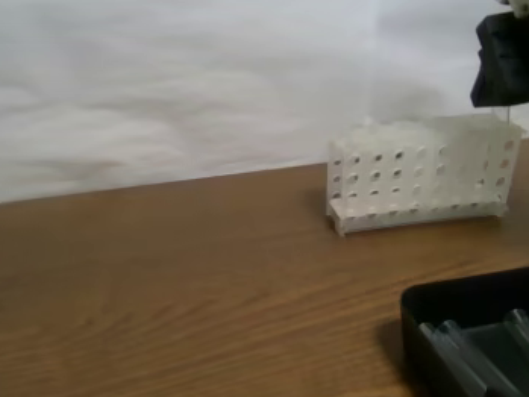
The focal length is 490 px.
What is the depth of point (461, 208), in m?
0.502
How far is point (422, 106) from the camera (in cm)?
64.5
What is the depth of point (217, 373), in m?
0.341
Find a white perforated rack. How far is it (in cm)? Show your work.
Pixel: (417, 171)
Edges: (327, 183), (515, 159)
Apparent size = √((515 - 327)² + (183 - 159)²) = 190 px
Actual size ≈ 18.9 cm
Distance = focal length · actual size / apparent size = 490 · 18.9 / 190 = 48.7 cm
